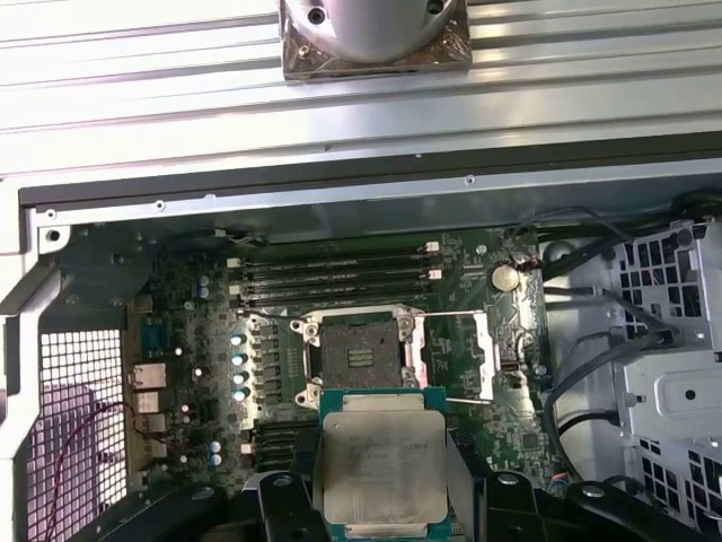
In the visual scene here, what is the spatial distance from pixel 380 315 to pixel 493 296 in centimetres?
8.7

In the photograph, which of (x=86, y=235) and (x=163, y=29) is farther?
(x=163, y=29)

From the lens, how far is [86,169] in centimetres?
37.5

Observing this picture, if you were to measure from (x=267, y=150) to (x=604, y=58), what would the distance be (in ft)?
0.964

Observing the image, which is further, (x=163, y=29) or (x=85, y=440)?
(x=163, y=29)

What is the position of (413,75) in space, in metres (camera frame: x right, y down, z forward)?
(0.047, -0.171, 0.380)

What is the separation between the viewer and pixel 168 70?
0.382 meters

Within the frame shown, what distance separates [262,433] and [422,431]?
20.8 centimetres

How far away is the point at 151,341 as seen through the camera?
33.3cm

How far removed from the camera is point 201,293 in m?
0.337

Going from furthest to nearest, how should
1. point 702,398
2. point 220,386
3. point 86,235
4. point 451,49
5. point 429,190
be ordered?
point 451,49 → point 220,386 → point 702,398 → point 86,235 → point 429,190

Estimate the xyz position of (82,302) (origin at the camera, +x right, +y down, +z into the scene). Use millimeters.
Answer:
(-154, 15, 248)

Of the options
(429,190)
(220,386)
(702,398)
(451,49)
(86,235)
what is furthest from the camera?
(451,49)

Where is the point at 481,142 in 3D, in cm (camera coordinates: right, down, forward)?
(10.3, -11.1, 37.4)

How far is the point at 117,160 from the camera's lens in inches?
14.83

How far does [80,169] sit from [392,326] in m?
0.293

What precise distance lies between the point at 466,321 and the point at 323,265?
0.382ft

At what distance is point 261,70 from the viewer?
0.382 meters

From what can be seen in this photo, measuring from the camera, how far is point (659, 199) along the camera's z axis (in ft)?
0.970

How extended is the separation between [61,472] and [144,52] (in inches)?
13.09

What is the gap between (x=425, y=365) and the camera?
0.335 m

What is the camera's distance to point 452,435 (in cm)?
15.0

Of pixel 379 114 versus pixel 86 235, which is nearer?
pixel 86 235
